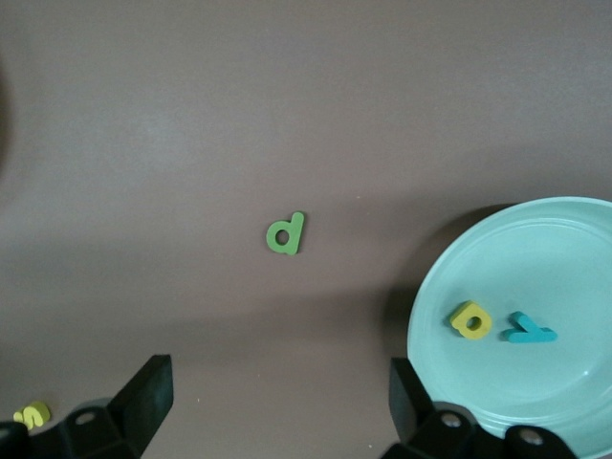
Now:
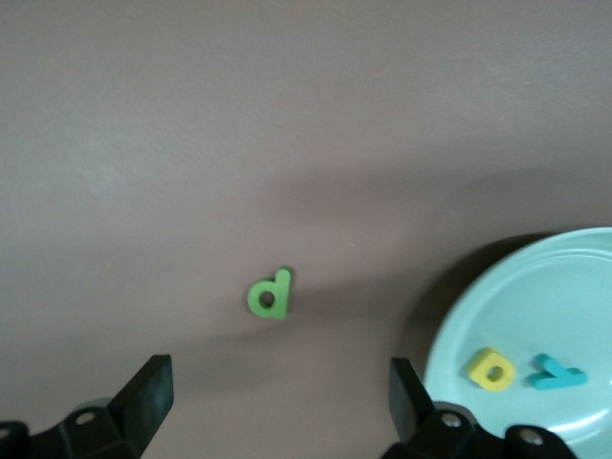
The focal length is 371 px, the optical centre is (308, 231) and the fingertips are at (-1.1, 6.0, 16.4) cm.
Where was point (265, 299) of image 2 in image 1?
[281, 236]
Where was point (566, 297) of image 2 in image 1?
[541, 262]
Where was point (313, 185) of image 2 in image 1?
[330, 144]
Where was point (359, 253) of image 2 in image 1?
[364, 206]
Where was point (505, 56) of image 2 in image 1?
[505, 46]
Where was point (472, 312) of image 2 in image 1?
[457, 267]
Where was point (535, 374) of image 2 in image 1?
[510, 329]
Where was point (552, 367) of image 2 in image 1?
[525, 323]
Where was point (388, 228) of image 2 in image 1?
[391, 186]
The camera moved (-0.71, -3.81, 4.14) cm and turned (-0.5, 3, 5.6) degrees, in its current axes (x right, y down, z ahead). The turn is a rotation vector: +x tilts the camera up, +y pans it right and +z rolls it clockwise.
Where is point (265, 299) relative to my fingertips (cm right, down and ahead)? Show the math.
In image 1: (281, 236)
Lens distortion: small
Without the rotation = (281, 236) rotated by (0.5, -3, -5.6) degrees = (262, 236)
Shift in y = 236 - 299 = -63 px
Pixels from centre = 236 - 231 = 5 px
Depth = (focal length * move down - pixels from centre * move ahead) / shift = (371 * (-3.81) - 5 * 4.14) / (-63) = (-1413.51 - 20.7) / (-63) = -1434.21 / (-63) = 22.8 cm
Right of the camera = (x - centre x) * depth / focal length = (265 - 308) * 22.8 / 371 = -2.6 cm
Down from the camera = (y - centre y) * depth / focal length = (299 - 231) * 22.8 / 371 = 4.2 cm
Offset = (right, down, depth) - fingertips = (-2.6, 4.2, 22.8) - (-1.1, 6.0, 16.4) = (-1.5, -1.8, 6.4) cm
Between the fingers? no
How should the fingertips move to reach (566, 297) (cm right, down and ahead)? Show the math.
In image 1: (541, 262)
Lens distortion: small
Without the rotation = (541, 262) rotated by (0.5, -3, -5.6) degrees = (516, 237)
Shift in y = 237 - 297 = -60 px
Pixels from centre = 237 - 231 = 6 px
Depth = (focal length * move down - pixels from centre * move ahead) / shift = (371 * (-3.81) - 6 * 4.14) / (-60) = (-1413.51 - 24.84) / (-60) = -1438.35 / (-60) = 24.0 cm
Right of the camera ~ 16.9 cm
Down from the camera ~ 4.3 cm
Offset = (right, down, depth) - fingertips = (16.9, 4.3, 24.0) - (-1.1, 6.0, 16.4) = (18.0, -1.7, 7.6) cm
Between the fingers? no
